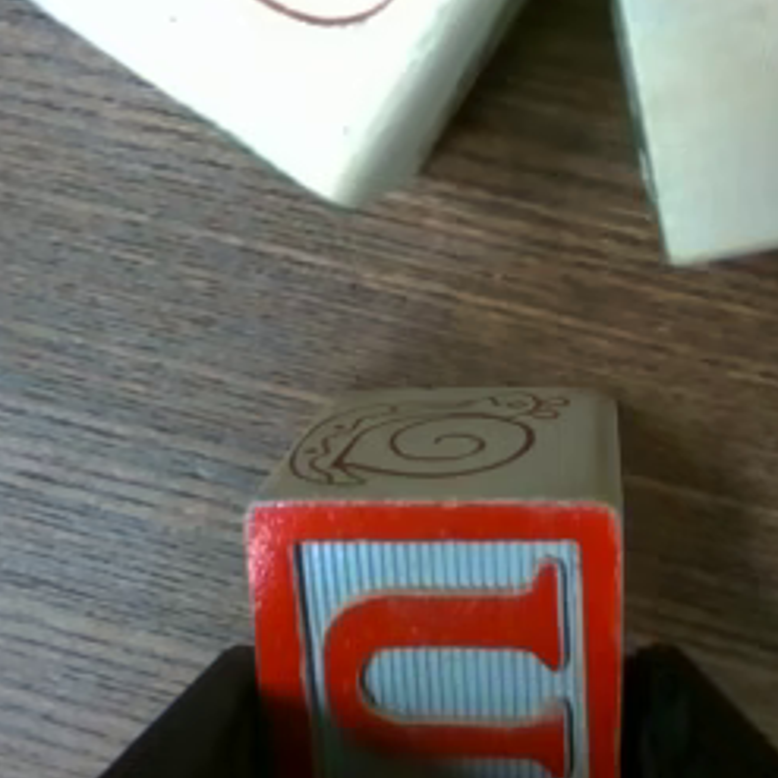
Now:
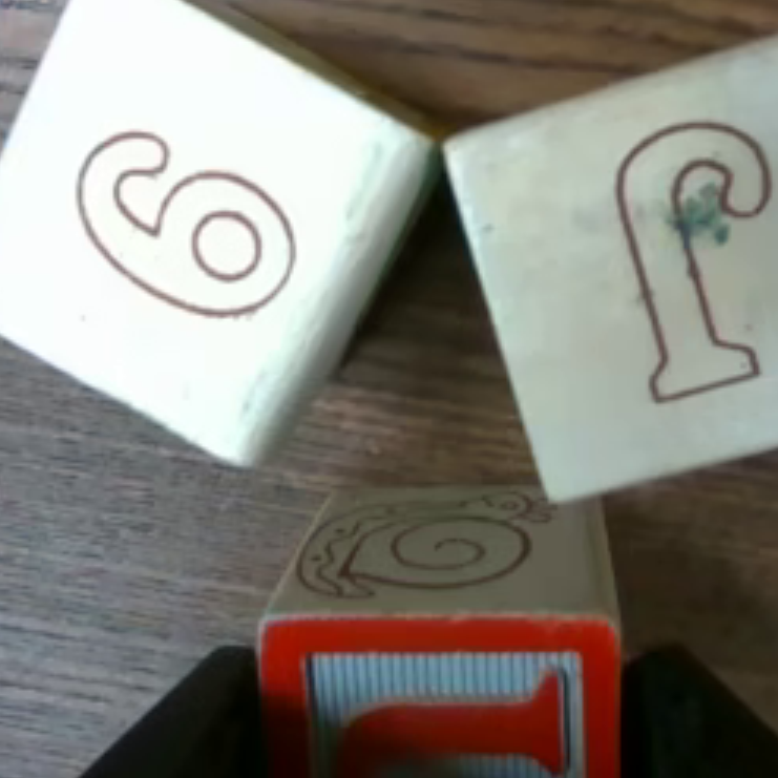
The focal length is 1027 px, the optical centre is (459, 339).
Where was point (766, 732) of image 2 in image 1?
on the gripper
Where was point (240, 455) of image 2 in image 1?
[336, 189]
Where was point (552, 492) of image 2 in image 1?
[676, 251]
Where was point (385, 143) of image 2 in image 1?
out of view
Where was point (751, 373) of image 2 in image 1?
out of view
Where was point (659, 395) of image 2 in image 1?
out of view
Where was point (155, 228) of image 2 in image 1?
out of view
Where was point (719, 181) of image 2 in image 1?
out of view
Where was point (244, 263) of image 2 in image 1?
out of view
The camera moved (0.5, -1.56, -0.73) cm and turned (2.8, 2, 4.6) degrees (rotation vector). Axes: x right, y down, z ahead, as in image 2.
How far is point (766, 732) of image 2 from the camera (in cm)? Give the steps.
Same point in image 1: it moves with the camera, so can't triangulate
Estimated depth ~ 7.4 cm
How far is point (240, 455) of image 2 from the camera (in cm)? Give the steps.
Same point in image 1: (336, 189)
Lens distortion: small
With the camera's turn undone = (336, 189) rotated by (-2.8, -2, -4.6) degrees = (291, 251)
Disparity in y = 251 - 455 = -204 px
Pixels from centre = 251 - 339 = -88 px
Depth = (focal length * move down - pixels from centre * move ahead) / disparity = (1027 * (-1.56) - (-88) * (-0.73)) / (-204) = (-1602.12 - 64.24) / (-204) = -1666.36 / (-204) = 8.2 cm
